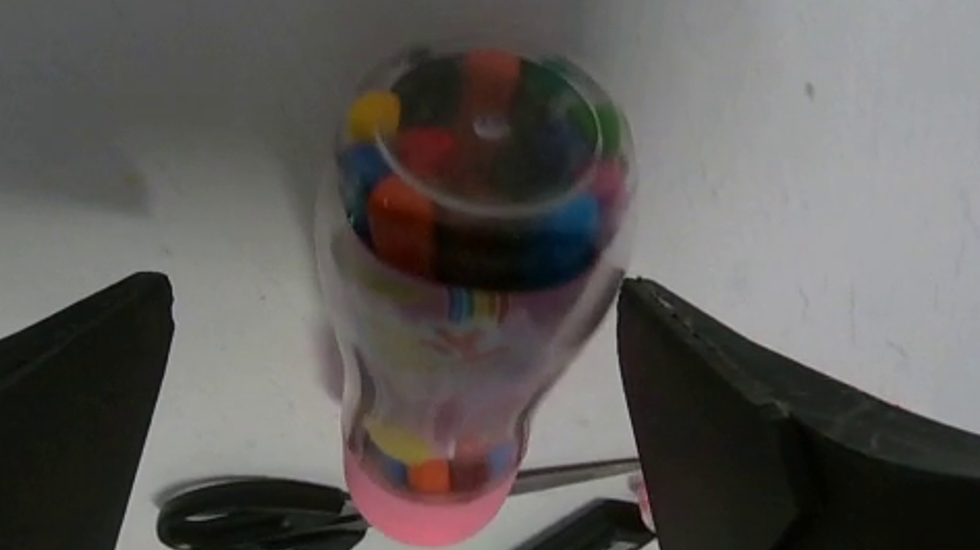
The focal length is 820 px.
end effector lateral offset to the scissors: 0.05 metres to the left
